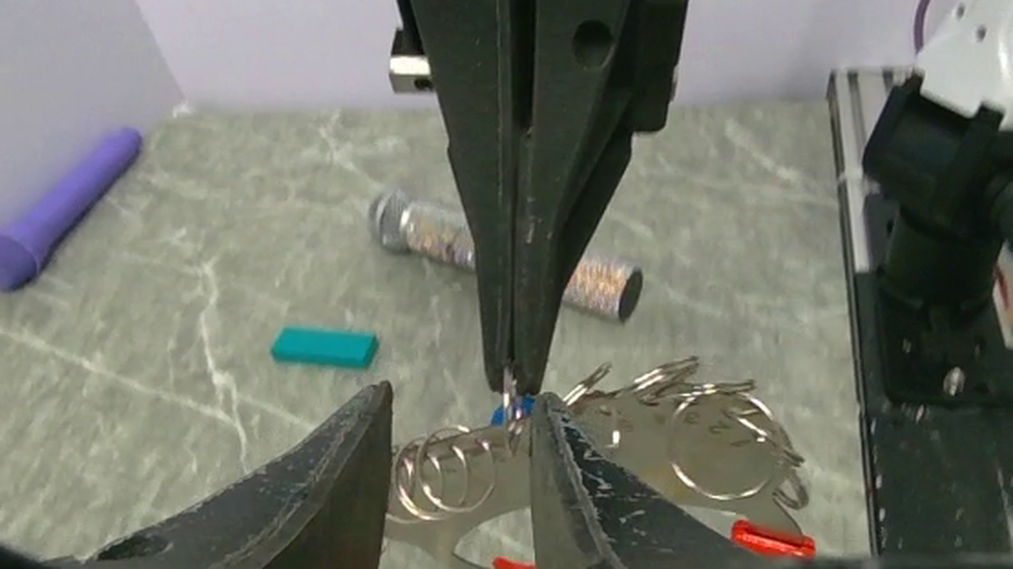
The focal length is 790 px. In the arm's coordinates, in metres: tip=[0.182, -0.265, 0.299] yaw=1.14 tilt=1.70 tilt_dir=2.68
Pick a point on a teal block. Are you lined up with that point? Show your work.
Teal block: pixel (303, 345)
Going straight down, the gripper lands: below the picture
Error right in the picture: about -0.183 m
Error up in the picture: about 0.303 m
Picture right, in the arm's axes = (cos(yaw), sin(yaw)) = (cos(1.14), sin(1.14)) = (0.418, 0.909)
Picture up, in the arm's axes = (-sin(yaw), cos(yaw)) = (-0.909, 0.418)
Move = error right * picture right + error up * picture up = -0.183 * (0.418, 0.909) + 0.303 * (-0.909, 0.418) = (-0.352, -0.040) m
Target = tip + move = (0.182, -0.265) + (-0.352, -0.040) = (-0.170, -0.305) m
Distance to move = sqrt((-0.352)^2 + (-0.040)^2) = 0.354 m
Lined up (within 0.02 m)? 0.354 >= 0.02, so no
